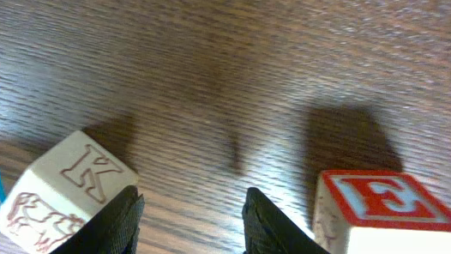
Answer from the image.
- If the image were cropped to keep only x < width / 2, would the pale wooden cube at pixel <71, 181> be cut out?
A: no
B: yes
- A
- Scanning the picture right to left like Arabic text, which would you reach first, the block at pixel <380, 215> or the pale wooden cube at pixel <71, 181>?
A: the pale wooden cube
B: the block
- B
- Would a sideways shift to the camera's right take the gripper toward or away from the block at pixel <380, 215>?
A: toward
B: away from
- A
